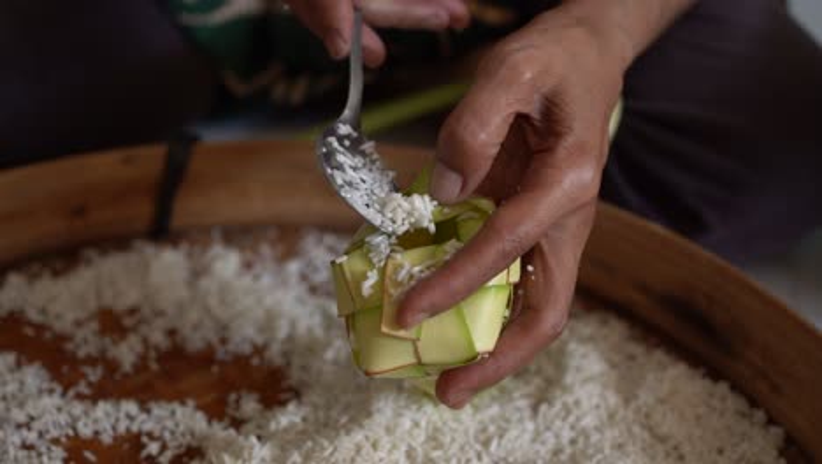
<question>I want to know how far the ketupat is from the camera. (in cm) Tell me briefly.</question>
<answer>The ketupat sits about 53.6 cm away.</answer>
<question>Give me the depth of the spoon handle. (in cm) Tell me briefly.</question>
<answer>61.3 cm.</answer>
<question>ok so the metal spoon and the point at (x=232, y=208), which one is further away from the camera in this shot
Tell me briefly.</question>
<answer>The point at (x=232, y=208), by depth.</answer>
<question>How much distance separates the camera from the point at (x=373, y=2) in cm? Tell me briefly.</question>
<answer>Around 69.0 cm.</answer>
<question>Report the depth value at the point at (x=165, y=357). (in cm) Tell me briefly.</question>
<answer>I'd say 65.3 cm.</answer>
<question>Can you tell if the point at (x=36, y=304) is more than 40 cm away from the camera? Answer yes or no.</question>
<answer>Yes</answer>
